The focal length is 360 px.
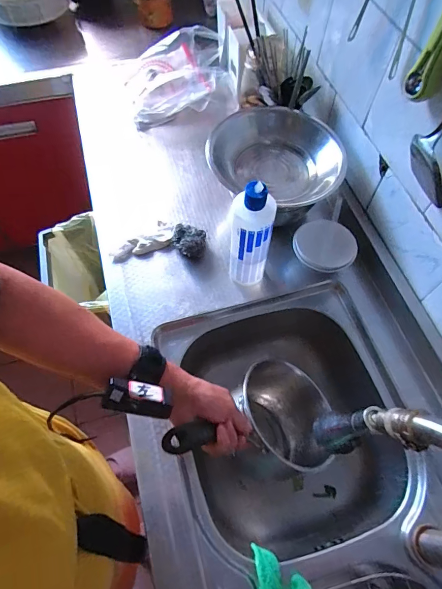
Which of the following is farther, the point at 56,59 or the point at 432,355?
the point at 56,59

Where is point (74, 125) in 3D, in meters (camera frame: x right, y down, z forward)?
(-0.433, -0.500, 1.058)

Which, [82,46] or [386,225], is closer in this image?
[386,225]

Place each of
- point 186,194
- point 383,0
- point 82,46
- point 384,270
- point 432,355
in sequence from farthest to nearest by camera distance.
point 82,46 → point 186,194 → point 384,270 → point 432,355 → point 383,0

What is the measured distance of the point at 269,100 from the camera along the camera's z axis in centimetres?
69.7

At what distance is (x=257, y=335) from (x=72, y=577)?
514 millimetres

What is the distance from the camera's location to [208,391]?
438mm

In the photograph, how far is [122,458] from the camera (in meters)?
1.163

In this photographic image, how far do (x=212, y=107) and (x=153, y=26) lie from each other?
41.4 cm

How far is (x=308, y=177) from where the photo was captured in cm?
64.0

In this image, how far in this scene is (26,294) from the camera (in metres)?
0.354

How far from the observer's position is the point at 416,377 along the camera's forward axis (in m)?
0.599

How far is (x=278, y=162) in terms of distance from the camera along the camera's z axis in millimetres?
692

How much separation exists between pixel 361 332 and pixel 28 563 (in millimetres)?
576

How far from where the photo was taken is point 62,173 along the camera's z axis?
1172 millimetres

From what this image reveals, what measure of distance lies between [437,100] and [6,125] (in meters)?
1.074

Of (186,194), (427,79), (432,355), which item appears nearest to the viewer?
(427,79)

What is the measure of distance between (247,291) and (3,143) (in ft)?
2.995

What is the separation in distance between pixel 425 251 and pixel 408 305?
13.1 centimetres

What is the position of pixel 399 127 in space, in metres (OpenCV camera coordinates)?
(0.264, -0.248, 0.530)

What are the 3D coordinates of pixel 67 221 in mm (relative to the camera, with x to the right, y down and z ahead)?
(-337, -161, 787)

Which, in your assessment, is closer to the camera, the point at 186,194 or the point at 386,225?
the point at 386,225

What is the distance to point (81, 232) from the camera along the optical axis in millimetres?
806
